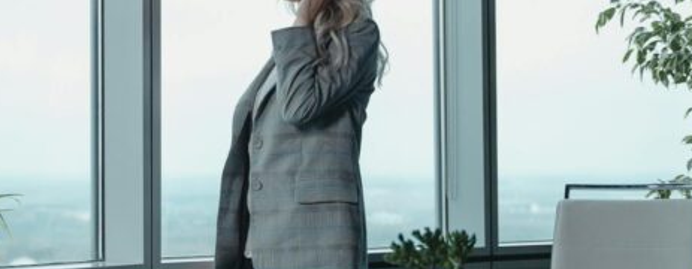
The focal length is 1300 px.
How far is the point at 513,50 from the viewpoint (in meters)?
5.06

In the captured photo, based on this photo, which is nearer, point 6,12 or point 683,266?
point 683,266

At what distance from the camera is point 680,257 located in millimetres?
3195

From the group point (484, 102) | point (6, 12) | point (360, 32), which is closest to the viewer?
point (360, 32)

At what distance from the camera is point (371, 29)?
10.3 feet

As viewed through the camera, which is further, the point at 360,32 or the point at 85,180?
the point at 85,180

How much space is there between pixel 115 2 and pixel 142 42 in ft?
0.56

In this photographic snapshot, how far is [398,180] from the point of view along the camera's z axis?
15.7 ft

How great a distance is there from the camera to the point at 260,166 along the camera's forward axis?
3.22 metres

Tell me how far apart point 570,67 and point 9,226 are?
2.39m

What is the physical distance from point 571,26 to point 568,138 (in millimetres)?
445

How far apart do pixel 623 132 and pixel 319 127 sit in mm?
2515

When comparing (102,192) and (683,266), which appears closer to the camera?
(683,266)

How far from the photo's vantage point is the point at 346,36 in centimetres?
314

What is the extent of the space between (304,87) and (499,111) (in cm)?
205

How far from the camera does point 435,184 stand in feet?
16.1

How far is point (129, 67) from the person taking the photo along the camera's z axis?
4080 millimetres

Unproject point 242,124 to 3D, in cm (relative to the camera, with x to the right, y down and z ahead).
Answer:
(-26, -2, 333)

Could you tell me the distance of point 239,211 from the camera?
130 inches

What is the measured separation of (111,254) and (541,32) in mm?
2000

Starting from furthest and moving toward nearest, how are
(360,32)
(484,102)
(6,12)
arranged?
(484,102) → (6,12) → (360,32)

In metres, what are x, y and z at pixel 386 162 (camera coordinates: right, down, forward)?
(0.15, 0.10, 4.77)

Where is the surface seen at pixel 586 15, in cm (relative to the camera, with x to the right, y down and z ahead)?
(96, -48, 528)
